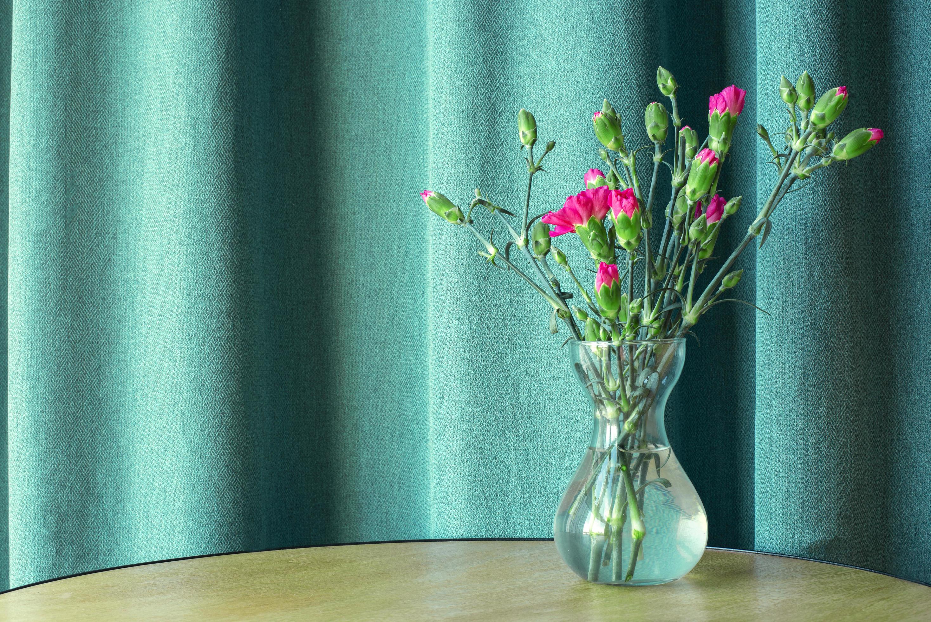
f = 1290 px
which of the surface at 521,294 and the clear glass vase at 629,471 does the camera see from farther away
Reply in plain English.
The surface at 521,294 is deeper.

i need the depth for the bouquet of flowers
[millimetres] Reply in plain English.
It's about 1123 millimetres away.

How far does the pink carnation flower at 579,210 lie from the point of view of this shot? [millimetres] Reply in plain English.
Roughly 997 millimetres.

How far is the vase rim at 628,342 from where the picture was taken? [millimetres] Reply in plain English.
About 1015 millimetres.

